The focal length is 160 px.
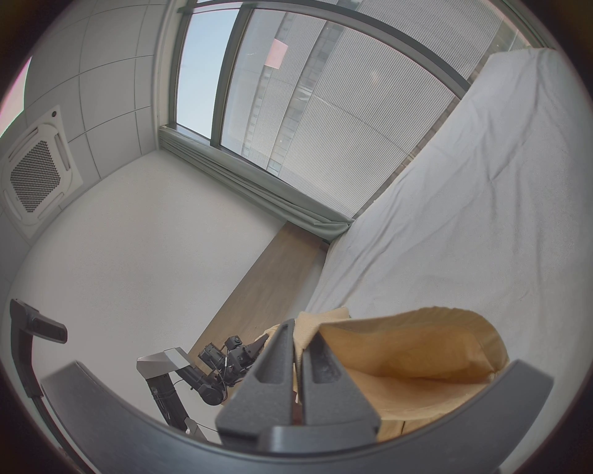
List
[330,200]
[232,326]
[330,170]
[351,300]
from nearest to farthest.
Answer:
[351,300] → [232,326] → [330,170] → [330,200]

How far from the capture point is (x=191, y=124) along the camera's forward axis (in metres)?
1.489

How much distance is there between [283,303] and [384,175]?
47.32 inches

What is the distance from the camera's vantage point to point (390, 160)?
0.991 metres

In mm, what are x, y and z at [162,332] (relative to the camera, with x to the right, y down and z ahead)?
(-825, 591, 709)

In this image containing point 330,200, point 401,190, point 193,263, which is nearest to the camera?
point 401,190

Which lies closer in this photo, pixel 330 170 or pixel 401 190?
pixel 401 190

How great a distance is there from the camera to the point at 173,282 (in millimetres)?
908

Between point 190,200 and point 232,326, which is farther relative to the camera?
point 190,200

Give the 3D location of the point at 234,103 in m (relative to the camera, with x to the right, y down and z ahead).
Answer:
(-0.570, -1.239, 1.165)

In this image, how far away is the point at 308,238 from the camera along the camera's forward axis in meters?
1.493

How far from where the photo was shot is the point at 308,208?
4.453 feet

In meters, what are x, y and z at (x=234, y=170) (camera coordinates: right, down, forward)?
(-0.575, -0.620, 1.366)

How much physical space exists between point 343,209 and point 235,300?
1149 mm

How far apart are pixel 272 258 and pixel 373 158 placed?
3.572ft

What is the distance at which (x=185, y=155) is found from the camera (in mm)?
1480

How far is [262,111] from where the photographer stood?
113.6 cm

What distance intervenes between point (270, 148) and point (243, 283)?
117.2cm

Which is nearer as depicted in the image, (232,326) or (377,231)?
(377,231)

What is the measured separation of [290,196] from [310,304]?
0.875 meters

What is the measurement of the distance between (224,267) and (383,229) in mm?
1067

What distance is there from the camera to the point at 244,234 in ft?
4.378

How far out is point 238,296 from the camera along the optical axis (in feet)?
3.274
